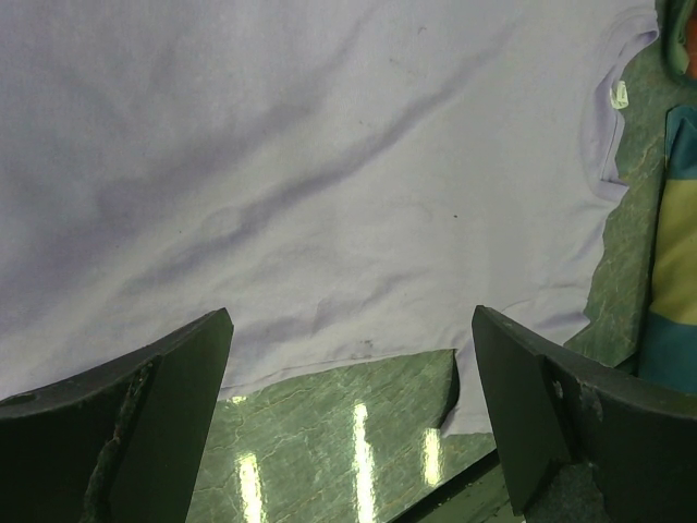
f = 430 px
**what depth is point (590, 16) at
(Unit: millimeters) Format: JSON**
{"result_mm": 407}

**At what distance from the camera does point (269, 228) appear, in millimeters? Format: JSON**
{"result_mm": 253}

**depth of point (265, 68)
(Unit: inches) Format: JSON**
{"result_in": 9.2}

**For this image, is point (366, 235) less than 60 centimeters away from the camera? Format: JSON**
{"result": true}

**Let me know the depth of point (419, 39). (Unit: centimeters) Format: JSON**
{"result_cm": 29.2}

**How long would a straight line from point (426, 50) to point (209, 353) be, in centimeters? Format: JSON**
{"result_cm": 26.1}

